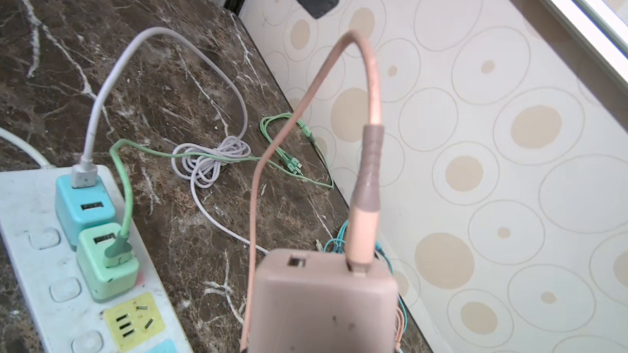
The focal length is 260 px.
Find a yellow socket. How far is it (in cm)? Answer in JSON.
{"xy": [134, 322], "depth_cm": 20.8}
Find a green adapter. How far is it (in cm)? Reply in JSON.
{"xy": [106, 265], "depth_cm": 17.4}
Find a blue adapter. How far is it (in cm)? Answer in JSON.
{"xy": [83, 209], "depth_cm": 18.6}
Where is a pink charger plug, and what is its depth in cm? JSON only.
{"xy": [320, 326], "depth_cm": 6.9}
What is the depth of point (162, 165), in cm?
32.4
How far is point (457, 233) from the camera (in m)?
0.478
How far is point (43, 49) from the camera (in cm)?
29.9
